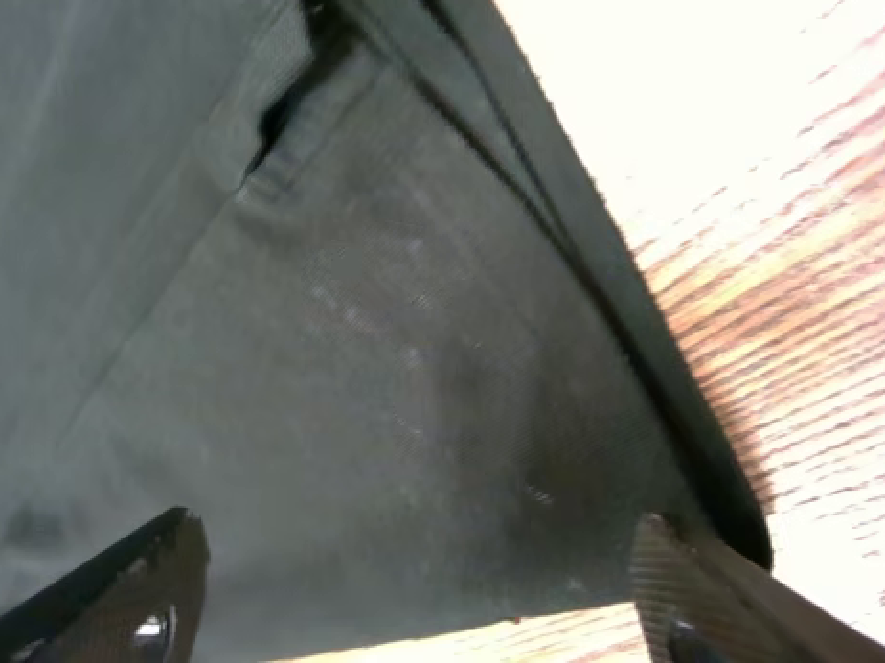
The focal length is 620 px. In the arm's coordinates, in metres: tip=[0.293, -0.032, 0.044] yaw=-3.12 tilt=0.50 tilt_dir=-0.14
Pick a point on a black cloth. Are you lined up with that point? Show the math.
Black cloth: pixel (225, 278)
Going straight down, the gripper lands at: (533, 399)
Error right in the image ≈ -0.094 m
Error up in the image ≈ 0.015 m
Image right, in the arm's axes = (cos(yaw), sin(yaw)) = (cos(-3.12), sin(-3.12)) = (-1.000, -0.022)
Image up, in the arm's axes = (-sin(yaw), cos(yaw)) = (0.022, -1.000)
Move = error right · image right + error up · image up = -0.094 · (-1.000, -0.022) + 0.015 · (0.022, -1.000) = (0.094, -0.013) m
New position = tip + move = (0.293, -0.032) + (0.094, -0.013) = (0.387, -0.045) m
Distance to move = √(0.094² + (-0.013)²) = 0.095 m
Lined up (within 0.02 m)? 0.095 ≥ 0.02, so no
